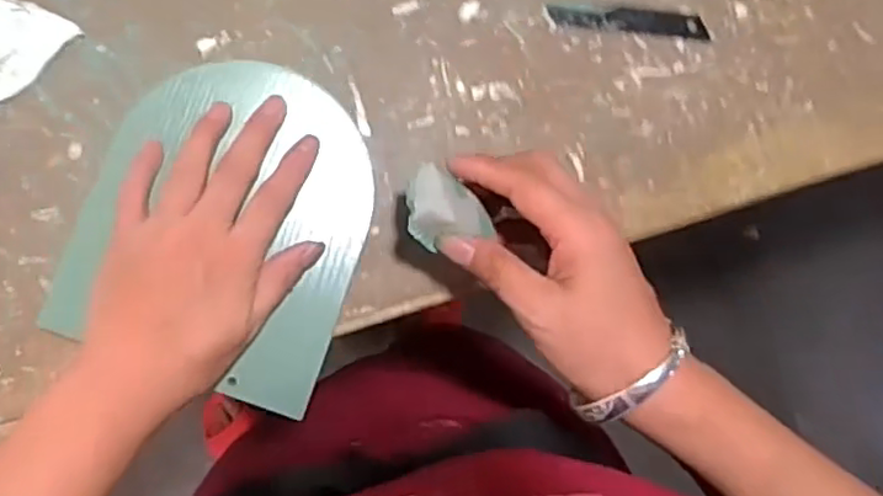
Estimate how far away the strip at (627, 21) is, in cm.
43.6
